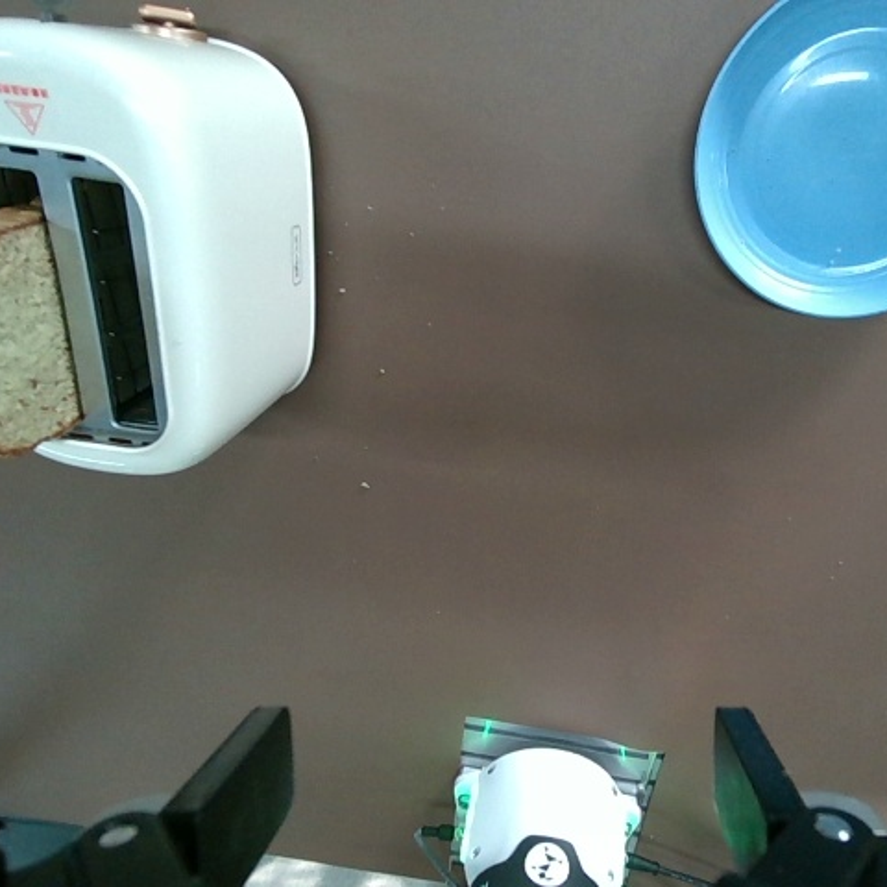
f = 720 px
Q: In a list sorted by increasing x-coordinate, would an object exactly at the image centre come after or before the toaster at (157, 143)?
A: after
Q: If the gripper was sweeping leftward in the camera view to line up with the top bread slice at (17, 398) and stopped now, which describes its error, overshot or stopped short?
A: stopped short
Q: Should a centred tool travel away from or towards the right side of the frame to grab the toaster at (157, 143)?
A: away from
